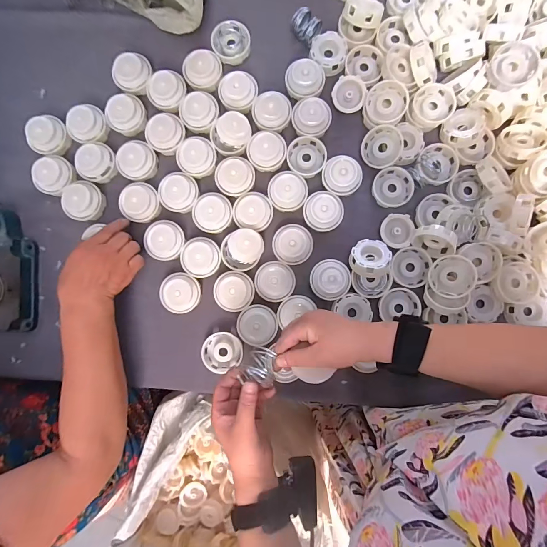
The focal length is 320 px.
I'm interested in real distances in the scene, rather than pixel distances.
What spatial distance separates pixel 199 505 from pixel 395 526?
1.852 feet

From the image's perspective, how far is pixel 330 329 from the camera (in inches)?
12.58

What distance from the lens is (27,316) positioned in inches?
19.97

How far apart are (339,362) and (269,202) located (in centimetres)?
27.3

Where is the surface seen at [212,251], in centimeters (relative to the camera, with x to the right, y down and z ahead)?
(-9.2, -3.3, 48.2)

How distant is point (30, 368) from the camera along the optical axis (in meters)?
0.53

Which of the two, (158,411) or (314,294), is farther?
(158,411)

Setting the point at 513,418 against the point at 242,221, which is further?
the point at 242,221

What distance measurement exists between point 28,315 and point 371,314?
53.1cm

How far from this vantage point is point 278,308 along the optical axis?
1.580 feet

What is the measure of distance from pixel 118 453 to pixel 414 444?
14.83 inches

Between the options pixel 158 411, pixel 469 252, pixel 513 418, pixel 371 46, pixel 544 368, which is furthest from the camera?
pixel 158 411

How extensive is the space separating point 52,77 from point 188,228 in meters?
0.34

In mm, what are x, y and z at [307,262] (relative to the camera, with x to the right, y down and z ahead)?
(54, -17, 490)

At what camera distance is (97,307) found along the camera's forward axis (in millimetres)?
429

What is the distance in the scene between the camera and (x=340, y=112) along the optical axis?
0.50 meters

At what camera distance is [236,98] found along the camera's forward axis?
0.50m

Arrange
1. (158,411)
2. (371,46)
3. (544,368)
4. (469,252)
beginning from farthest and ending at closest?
1. (158,411)
2. (371,46)
3. (469,252)
4. (544,368)

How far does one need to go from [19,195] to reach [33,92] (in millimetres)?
173

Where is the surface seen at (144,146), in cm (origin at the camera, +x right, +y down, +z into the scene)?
(-19.7, -19.4, 49.8)

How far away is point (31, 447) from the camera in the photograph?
1.504ft

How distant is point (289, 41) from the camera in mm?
520

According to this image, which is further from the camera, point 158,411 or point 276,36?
point 158,411
